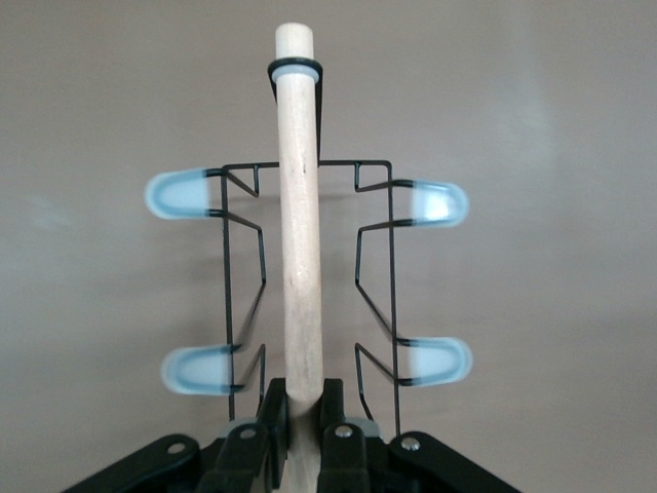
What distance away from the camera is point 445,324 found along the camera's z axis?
0.41 m

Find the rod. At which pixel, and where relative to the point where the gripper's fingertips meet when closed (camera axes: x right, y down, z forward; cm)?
(299, 205), offset (-0.1, -7.8, -2.8)

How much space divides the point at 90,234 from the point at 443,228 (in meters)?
0.35

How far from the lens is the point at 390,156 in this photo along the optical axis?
0.41m

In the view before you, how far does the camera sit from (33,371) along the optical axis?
373 mm

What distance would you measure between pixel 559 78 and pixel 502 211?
159 mm

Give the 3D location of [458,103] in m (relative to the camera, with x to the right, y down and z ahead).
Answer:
(0.133, -0.155, 0.415)

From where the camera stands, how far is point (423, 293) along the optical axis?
1.336 ft

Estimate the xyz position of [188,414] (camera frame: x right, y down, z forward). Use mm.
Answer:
(-139, 159, 384)

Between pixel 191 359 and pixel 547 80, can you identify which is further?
pixel 547 80

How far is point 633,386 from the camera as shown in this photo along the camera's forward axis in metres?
0.42

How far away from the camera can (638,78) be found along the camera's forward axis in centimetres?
43.3

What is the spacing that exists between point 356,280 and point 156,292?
19.6 centimetres

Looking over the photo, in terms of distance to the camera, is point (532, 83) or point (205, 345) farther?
point (532, 83)

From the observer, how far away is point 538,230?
419mm

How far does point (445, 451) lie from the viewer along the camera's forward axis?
0.11 meters

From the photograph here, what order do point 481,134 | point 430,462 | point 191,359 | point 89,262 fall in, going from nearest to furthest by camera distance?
point 430,462 → point 191,359 → point 89,262 → point 481,134

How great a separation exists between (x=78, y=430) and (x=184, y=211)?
332 mm

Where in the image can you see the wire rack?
(227, 267)
